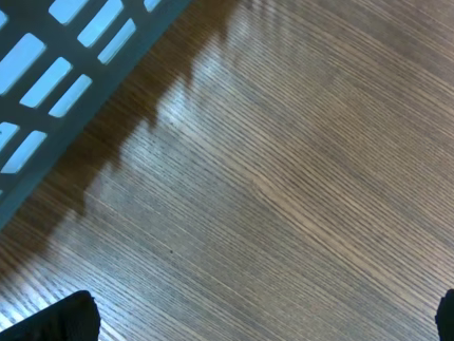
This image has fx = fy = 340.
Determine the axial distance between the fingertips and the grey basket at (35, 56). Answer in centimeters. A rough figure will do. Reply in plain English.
In the gripper's forward direction, the gap from the tips to the grey basket at (35, 56) measures 8 cm.

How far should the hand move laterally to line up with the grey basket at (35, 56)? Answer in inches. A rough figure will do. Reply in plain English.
The side offset from the fingertips to the grey basket at (35, 56) works out to 4 in to the left.

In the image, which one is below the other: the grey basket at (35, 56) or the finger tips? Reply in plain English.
In the image, the finger tips are below the grey basket at (35, 56).

